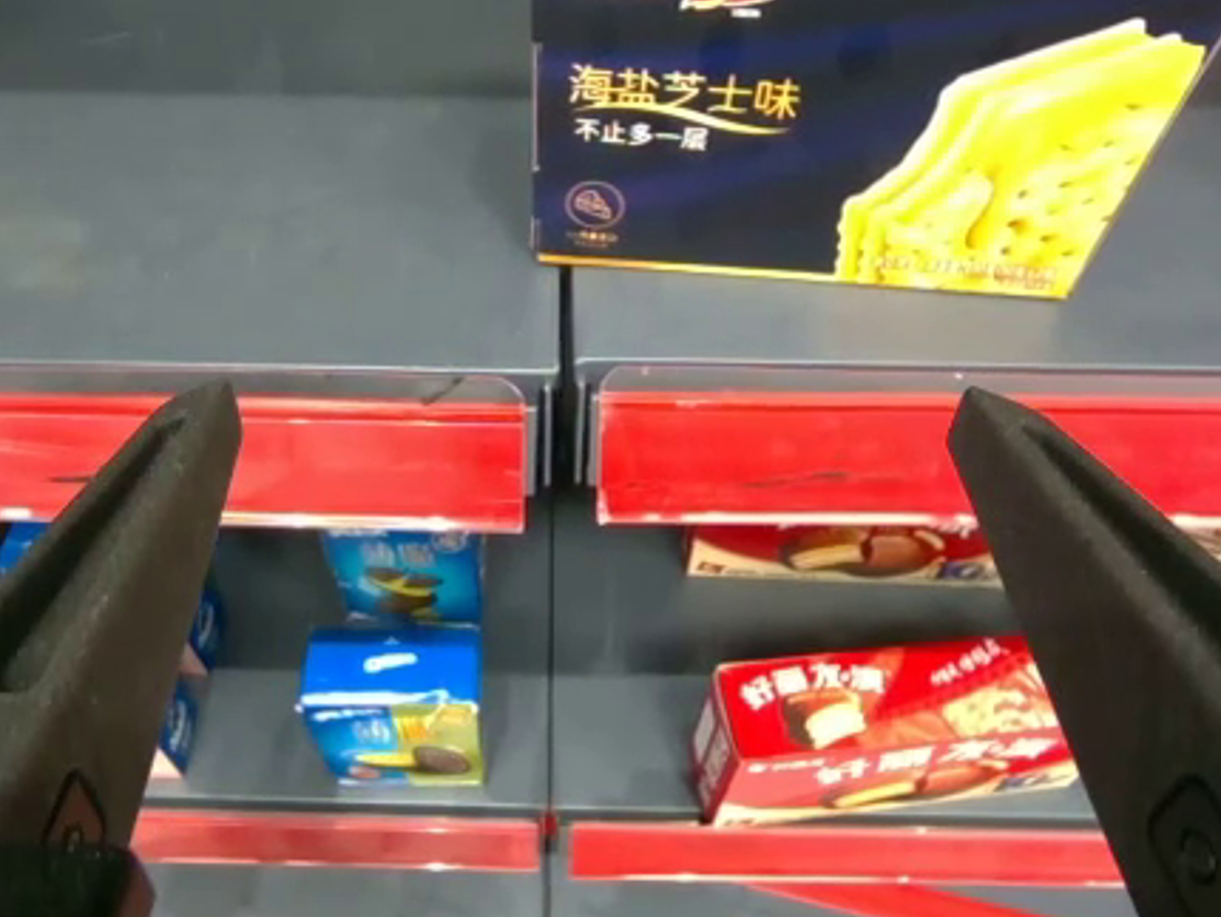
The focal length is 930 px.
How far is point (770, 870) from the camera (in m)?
0.587
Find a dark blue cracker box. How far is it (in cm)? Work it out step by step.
Position in the image: (912, 103)
Edge pixels: (535, 114), (1176, 114)
Apparent size = 1176 − 535 = 641 px
True size ≈ 15.7 cm
Distance = focal length × true size ÷ apparent size = 930 × 15.7 ÷ 641 = 22.8 cm
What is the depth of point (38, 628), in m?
0.083
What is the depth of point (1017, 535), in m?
0.108
